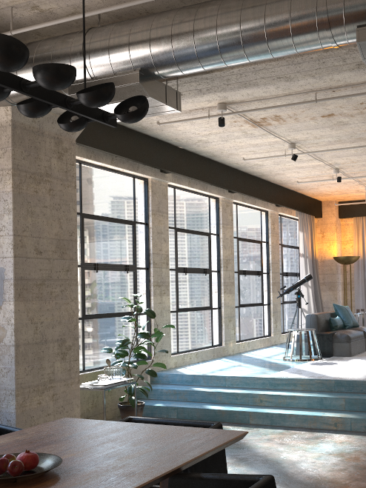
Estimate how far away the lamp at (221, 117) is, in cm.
741.4
